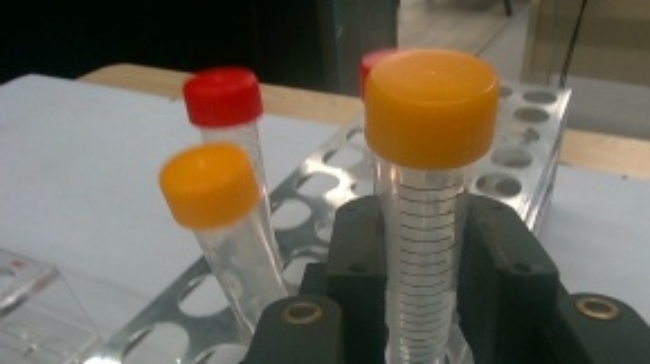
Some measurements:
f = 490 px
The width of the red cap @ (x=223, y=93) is 20 mm.
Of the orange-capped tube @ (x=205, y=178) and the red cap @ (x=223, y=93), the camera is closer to the orange-capped tube.
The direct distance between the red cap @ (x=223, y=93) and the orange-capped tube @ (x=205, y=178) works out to 37 mm.
